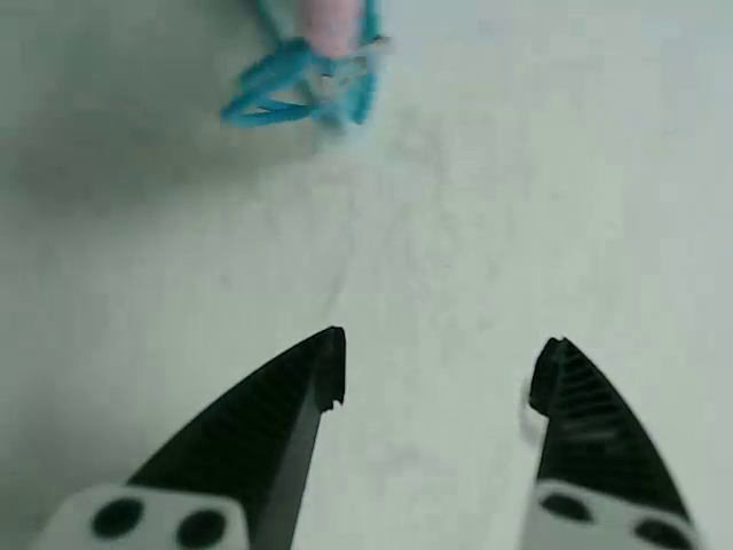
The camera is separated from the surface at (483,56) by 29.2 cm.
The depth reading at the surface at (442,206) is 28.3 cm.
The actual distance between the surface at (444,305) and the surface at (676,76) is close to 19.7 cm.
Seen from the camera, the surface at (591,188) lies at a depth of 29.5 cm.
